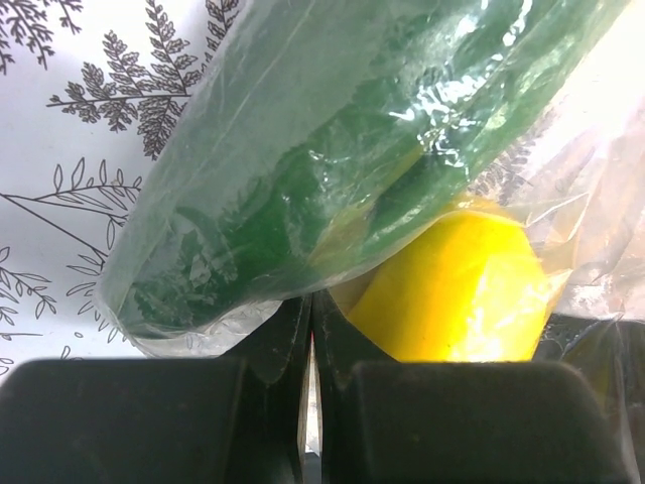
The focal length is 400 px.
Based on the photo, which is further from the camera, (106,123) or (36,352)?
(36,352)

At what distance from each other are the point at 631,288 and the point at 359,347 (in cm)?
22.2

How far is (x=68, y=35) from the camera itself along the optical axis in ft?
0.275

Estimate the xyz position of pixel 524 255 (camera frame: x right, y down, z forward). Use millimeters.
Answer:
(67, 3, 126)

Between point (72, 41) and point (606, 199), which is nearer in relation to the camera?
point (72, 41)

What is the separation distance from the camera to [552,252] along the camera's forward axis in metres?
0.191

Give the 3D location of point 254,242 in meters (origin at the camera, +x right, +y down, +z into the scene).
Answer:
(-0.014, -0.001, 0.093)

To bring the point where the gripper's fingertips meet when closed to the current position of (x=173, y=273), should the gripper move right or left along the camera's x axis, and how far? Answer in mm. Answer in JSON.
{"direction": "left", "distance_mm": 34}

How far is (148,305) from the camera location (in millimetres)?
104

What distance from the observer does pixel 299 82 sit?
0.083 metres

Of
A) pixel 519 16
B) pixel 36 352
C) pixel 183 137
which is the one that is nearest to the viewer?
pixel 519 16

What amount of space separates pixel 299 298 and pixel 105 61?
0.080m

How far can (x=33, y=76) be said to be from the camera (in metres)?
0.086

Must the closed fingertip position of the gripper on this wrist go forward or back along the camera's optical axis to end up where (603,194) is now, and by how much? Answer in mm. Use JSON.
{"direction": "forward", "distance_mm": 30}

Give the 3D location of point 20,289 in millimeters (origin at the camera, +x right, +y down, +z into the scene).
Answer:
(-85, 13, 113)

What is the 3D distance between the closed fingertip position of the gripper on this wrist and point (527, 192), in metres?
0.100

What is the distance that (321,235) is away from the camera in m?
0.093

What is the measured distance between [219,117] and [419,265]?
70mm

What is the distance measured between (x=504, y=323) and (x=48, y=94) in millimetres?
136

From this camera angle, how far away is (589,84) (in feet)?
0.455

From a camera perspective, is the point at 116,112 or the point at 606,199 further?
the point at 606,199

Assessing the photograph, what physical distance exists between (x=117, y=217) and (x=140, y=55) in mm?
44

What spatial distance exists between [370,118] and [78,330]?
114mm

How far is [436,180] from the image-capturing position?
9.4 centimetres

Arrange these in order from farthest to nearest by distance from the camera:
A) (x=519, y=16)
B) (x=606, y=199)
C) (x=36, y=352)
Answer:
(x=606, y=199) > (x=36, y=352) > (x=519, y=16)

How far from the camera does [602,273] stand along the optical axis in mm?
213

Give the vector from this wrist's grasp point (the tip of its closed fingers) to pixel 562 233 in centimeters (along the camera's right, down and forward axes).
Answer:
(12.0, -2.4, 3.7)
